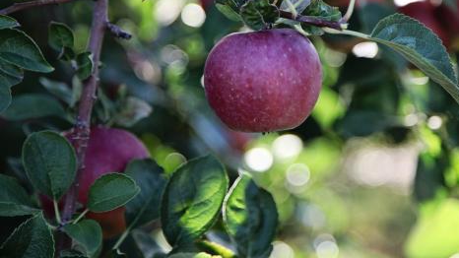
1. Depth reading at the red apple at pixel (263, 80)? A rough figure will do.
Roughly 0.82m.
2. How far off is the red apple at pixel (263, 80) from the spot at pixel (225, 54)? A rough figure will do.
Approximately 0.03m.
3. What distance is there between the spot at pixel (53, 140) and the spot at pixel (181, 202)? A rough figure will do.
About 0.11m apart.
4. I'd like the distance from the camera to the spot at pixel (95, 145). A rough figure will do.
The depth is 0.95m.
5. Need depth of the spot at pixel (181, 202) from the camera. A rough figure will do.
It's 0.91m away.
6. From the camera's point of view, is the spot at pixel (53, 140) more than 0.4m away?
yep
